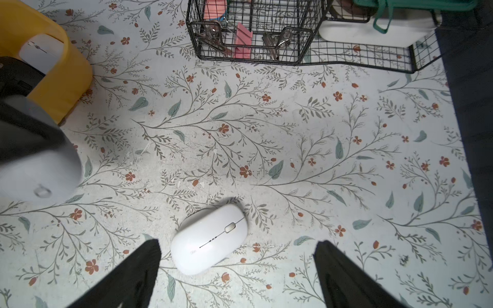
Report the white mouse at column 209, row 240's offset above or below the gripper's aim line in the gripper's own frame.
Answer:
down by 11.3cm
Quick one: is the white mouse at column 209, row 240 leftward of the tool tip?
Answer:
yep
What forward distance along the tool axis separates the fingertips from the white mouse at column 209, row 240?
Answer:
about 9.3cm
